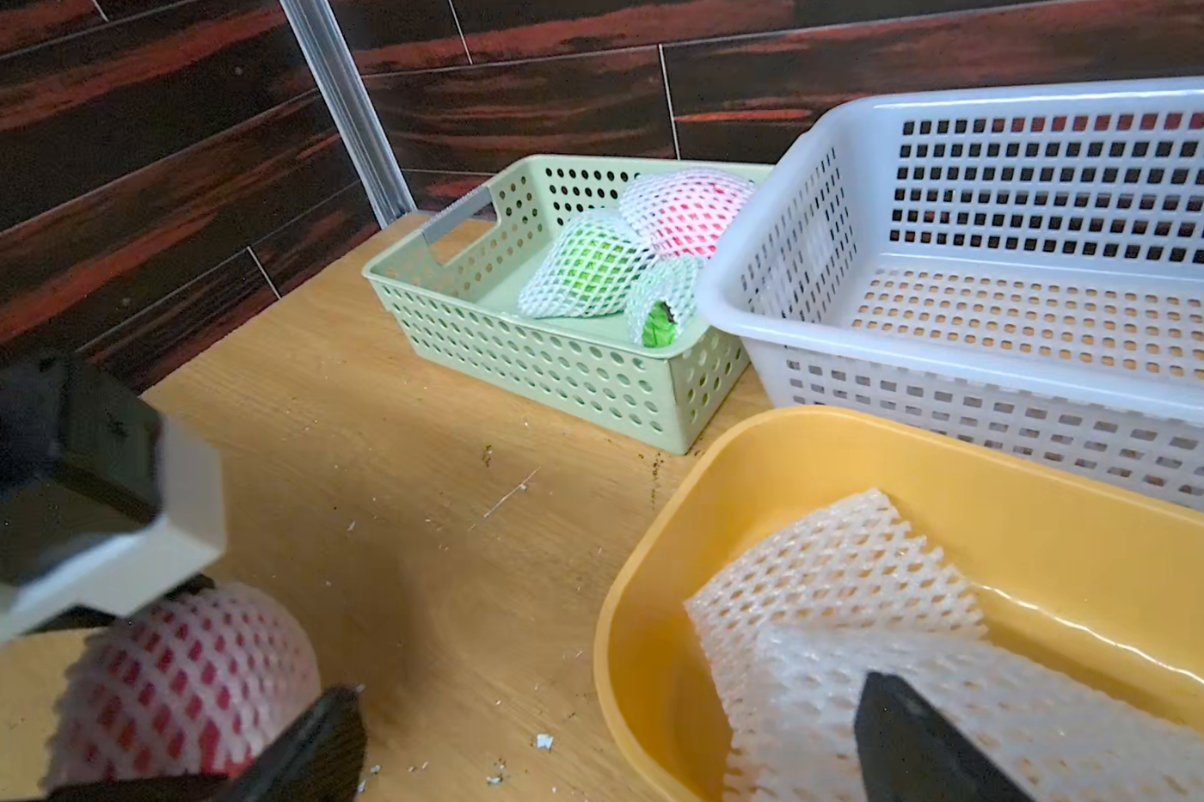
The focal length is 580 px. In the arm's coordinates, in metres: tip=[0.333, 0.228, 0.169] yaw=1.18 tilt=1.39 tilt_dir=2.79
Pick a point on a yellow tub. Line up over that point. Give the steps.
Yellow tub: at (1104, 533)
Spot straight below the gripper: below the picture
Error right in the picture ≈ 0.162 m
Error up in the picture ≈ 0.092 m
Picture right, in the arm's axes = (cos(yaw), sin(yaw)) = (cos(1.18), sin(1.18)) = (0.381, 0.925)
Picture up, in the arm's axes = (-sin(yaw), cos(yaw)) = (-0.925, 0.381)
Move = error right × picture right + error up × picture up = 0.162 × (0.381, 0.925) + 0.092 × (-0.925, 0.381) = (-0.023, 0.185) m
New position = tip + move = (0.333, 0.228) + (-0.023, 0.185) = (0.310, 0.413) m
Distance to move = √((-0.023)² + 0.185²) = 0.186 m
Lined up already (within 0.02 m)? 0.186 ≥ 0.02, so no
